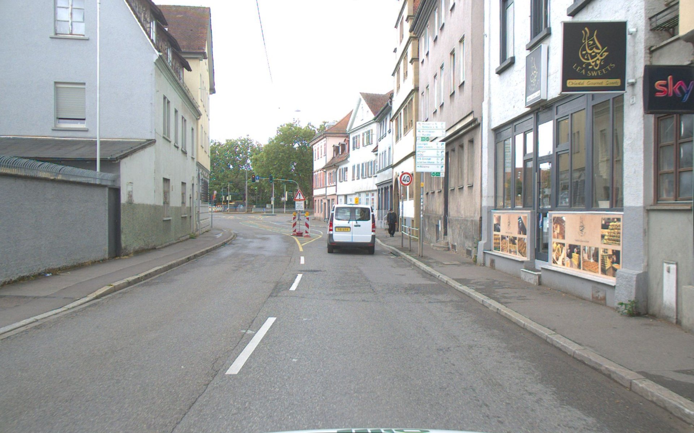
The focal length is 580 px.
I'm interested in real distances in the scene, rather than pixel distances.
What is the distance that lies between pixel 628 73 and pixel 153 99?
18.0m

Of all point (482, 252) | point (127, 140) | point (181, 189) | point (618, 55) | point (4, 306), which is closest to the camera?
point (618, 55)

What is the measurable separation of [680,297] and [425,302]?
4.25 metres

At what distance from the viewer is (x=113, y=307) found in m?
10.1

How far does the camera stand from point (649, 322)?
7789 millimetres

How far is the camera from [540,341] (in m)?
7.46

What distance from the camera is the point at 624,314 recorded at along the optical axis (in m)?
8.42

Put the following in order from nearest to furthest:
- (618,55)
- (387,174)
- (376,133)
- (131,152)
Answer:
(618,55)
(131,152)
(387,174)
(376,133)

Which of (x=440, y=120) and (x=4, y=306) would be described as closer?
(x=4, y=306)

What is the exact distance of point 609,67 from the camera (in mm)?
8494

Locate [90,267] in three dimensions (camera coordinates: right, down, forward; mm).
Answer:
(-6872, 1378, 15297)

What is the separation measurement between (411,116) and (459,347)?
27757 mm

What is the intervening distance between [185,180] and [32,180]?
1835cm

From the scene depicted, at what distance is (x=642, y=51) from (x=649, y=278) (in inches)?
122

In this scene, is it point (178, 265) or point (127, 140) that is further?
point (127, 140)

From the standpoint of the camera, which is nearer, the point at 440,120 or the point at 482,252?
the point at 482,252

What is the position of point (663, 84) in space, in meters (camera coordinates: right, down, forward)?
(3.75, -1.48, 7.04)

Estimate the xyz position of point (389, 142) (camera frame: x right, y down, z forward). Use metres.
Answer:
(2.94, -5.41, 46.96)

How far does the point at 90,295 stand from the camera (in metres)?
11.1

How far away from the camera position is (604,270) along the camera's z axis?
32.1 ft

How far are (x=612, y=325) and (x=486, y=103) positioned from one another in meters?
9.89

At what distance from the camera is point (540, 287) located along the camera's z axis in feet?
38.6

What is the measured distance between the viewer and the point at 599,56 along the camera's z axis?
8.53 metres
